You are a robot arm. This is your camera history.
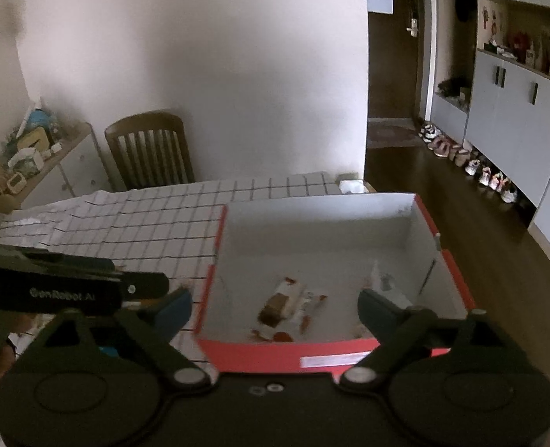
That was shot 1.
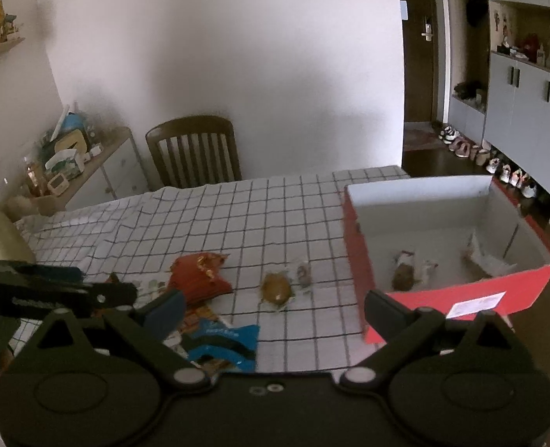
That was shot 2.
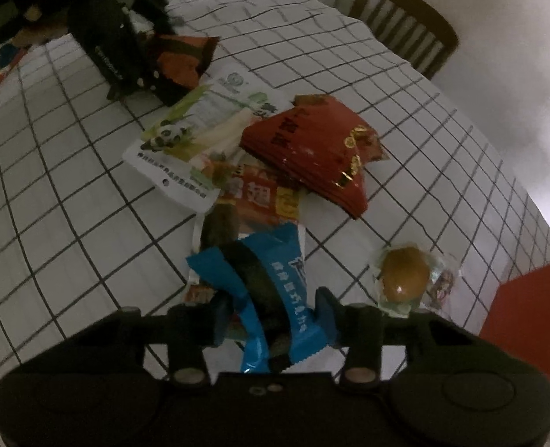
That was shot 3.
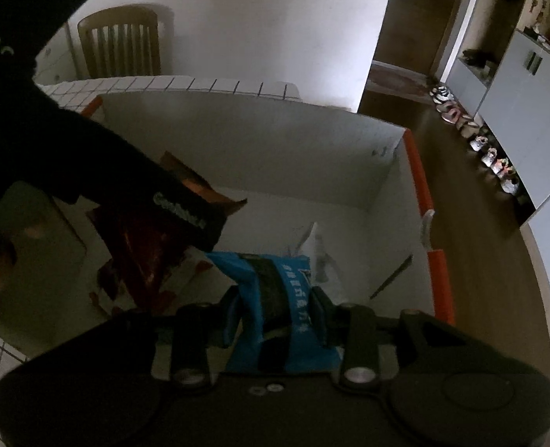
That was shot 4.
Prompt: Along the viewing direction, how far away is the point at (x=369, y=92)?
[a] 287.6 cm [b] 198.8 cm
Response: [b]

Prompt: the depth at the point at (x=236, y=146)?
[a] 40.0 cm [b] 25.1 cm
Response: [b]

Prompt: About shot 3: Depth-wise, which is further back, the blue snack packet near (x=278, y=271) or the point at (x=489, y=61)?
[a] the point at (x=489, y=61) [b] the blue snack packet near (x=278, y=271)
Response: [a]

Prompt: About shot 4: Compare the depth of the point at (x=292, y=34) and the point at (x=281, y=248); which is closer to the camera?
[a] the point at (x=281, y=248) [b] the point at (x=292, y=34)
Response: [a]

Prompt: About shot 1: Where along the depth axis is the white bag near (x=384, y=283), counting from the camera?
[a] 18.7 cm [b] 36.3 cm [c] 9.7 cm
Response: [b]

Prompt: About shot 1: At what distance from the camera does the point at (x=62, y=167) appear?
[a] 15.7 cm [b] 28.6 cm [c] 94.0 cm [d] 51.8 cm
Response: [c]

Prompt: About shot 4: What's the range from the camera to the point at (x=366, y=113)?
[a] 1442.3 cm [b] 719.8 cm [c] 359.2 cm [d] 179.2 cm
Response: [d]

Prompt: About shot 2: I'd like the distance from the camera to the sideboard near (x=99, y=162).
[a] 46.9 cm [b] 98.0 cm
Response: [b]

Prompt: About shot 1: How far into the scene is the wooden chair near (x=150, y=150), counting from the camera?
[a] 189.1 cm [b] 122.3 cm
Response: [b]

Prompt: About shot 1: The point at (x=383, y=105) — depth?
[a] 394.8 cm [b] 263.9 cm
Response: [b]

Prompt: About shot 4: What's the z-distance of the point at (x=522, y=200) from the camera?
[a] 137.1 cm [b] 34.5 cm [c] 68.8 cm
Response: [a]

